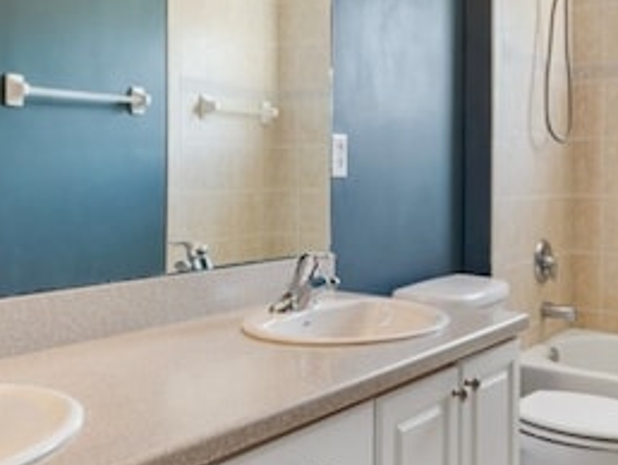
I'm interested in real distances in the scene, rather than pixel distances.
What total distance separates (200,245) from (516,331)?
29.6 inches

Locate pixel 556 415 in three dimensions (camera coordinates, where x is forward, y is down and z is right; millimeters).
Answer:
(2307, 537, 740)

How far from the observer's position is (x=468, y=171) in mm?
2691

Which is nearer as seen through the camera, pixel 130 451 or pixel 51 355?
pixel 130 451

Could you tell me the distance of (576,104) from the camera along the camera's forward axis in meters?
3.32

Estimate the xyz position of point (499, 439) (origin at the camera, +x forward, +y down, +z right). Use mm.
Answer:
(1729, 454, 425)

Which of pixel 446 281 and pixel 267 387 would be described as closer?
pixel 267 387

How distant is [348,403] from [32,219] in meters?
0.66

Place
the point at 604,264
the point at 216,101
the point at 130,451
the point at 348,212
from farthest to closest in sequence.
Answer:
the point at 604,264, the point at 348,212, the point at 216,101, the point at 130,451

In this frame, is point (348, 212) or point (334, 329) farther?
point (348, 212)

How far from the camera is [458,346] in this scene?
60.5 inches

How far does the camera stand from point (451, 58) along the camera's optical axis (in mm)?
2606

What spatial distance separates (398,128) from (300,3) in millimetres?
582

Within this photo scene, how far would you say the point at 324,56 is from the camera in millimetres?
2027

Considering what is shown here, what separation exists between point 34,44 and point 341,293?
104cm

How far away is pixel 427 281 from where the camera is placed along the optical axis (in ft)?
8.19

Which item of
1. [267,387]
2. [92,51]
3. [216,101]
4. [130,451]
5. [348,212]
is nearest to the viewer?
[130,451]

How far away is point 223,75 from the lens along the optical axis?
1797 millimetres

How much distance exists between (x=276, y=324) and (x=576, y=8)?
235 cm

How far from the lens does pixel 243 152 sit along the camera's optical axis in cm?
187

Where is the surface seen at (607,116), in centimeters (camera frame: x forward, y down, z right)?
(325, -51, 130)

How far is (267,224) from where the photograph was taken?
1.93 metres

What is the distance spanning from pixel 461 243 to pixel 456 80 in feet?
1.90
